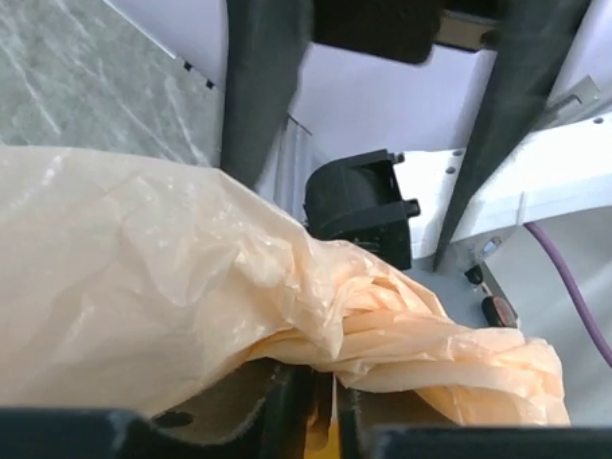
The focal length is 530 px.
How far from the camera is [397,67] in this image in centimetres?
61.5

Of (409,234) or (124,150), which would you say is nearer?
(409,234)

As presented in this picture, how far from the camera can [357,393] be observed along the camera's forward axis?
0.301 ft

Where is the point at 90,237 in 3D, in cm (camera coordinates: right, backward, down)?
(-4.5, -11.4, 0.2)

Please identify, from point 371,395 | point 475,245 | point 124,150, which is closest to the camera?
point 371,395

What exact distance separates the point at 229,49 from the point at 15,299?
0.07 metres

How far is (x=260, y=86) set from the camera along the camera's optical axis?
13.6cm

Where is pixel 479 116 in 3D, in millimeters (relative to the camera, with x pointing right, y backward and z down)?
(38, -115, -25)

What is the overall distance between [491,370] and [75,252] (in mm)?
87

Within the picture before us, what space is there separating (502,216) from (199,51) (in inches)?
15.49

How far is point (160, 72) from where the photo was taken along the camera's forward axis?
0.52 m

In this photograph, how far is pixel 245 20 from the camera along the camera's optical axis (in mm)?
124

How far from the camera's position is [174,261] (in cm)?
10.7

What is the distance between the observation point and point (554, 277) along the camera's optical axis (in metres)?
0.98

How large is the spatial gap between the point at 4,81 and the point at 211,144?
7.19 inches

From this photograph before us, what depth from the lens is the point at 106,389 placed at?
10.3 centimetres

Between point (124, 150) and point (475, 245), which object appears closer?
point (124, 150)

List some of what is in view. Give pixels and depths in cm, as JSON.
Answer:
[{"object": "bag", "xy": [117, 286], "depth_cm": 10.8}]
